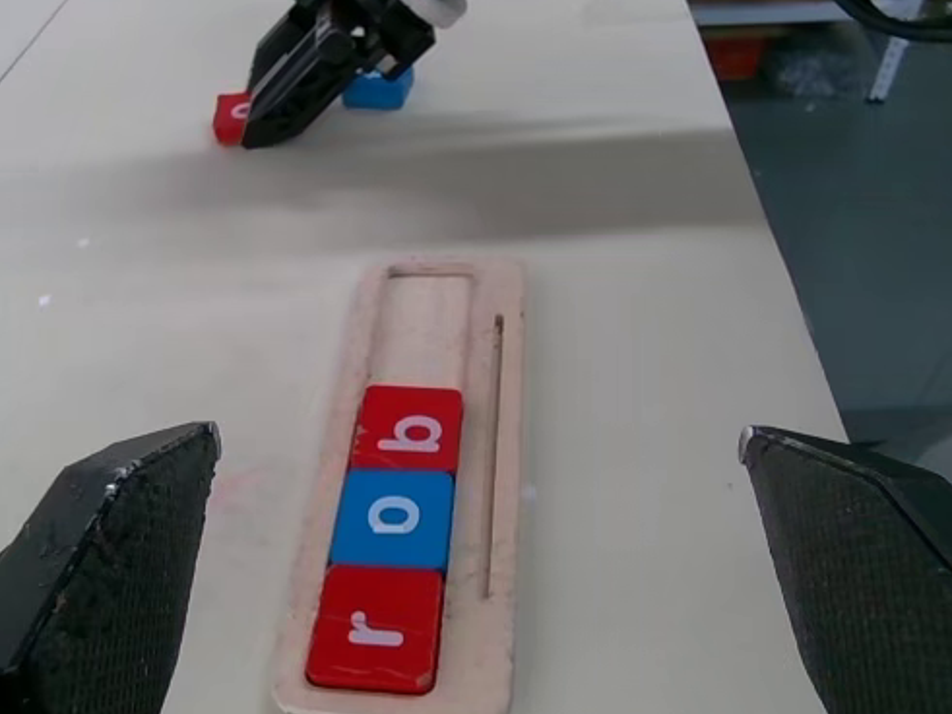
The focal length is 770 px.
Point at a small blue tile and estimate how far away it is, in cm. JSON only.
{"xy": [396, 515], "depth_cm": 20.9}
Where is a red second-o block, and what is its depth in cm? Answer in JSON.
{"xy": [408, 427], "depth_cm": 22.8}
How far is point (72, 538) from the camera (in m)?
0.07
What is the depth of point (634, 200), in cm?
30.4
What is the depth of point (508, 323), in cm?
25.6
